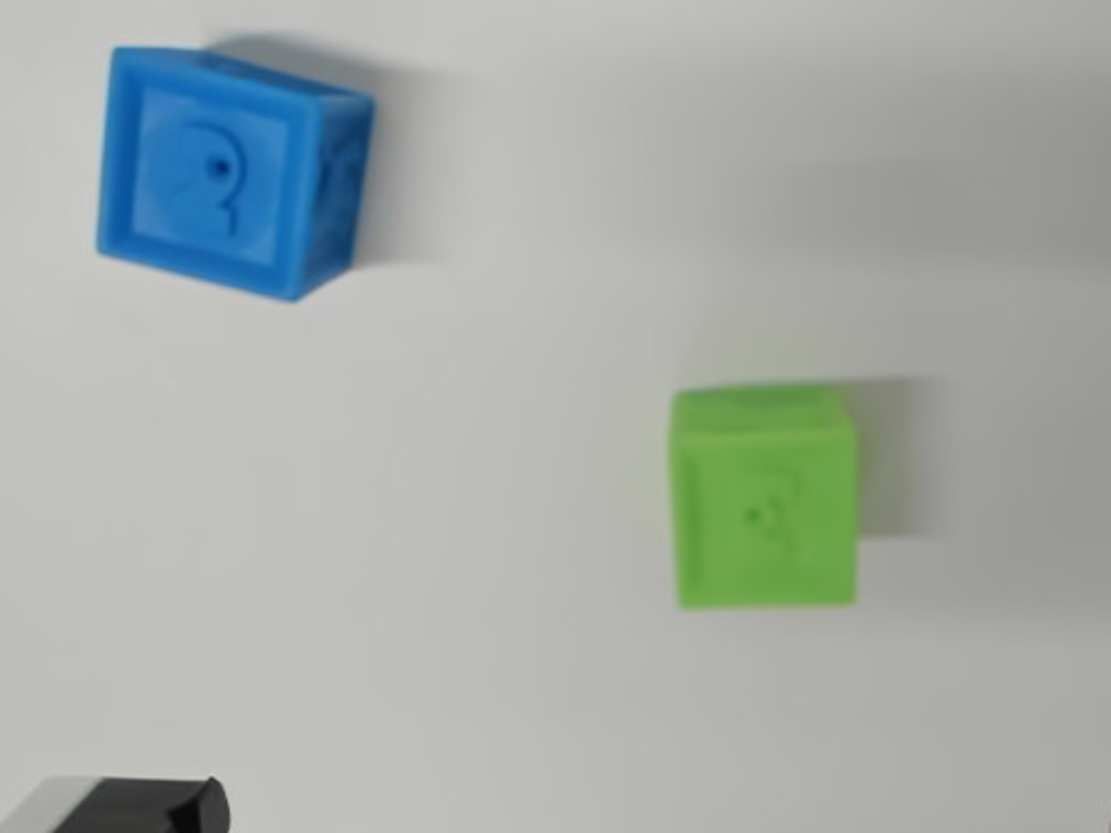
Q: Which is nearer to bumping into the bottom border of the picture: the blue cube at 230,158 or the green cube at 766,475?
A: the green cube
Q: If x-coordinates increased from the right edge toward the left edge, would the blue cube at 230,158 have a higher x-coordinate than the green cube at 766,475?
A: yes
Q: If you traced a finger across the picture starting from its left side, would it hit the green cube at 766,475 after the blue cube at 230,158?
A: yes
